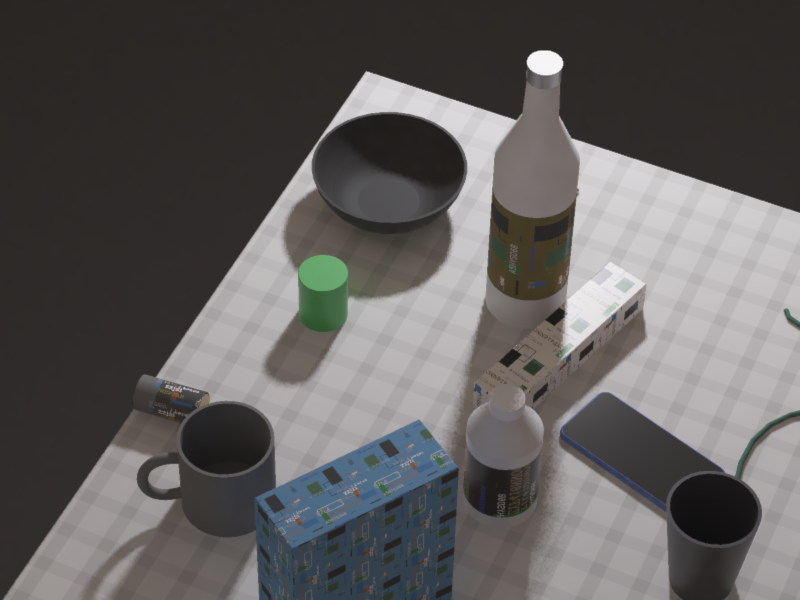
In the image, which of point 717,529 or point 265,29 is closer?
point 717,529

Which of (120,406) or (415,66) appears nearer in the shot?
(120,406)

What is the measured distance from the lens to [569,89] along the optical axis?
3.845 m

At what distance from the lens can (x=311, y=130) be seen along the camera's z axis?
3774mm

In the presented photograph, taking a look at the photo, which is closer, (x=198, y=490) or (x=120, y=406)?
(x=198, y=490)

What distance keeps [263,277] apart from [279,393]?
0.143m

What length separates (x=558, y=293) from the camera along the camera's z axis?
2252 mm

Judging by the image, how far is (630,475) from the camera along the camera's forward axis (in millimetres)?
2149

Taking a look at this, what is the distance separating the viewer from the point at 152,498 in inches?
84.00

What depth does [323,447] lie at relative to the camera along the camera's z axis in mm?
2174

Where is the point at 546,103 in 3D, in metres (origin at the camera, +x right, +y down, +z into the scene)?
(0.125, -0.168, 2.087)

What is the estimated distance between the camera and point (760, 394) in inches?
87.53

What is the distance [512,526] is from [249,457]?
0.239 meters

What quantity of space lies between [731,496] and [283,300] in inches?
19.15

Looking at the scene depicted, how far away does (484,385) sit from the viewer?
217.9 cm

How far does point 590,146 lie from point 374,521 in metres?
0.665

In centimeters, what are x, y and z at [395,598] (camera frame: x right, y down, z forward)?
(-0.4, 24.3, 198.9)
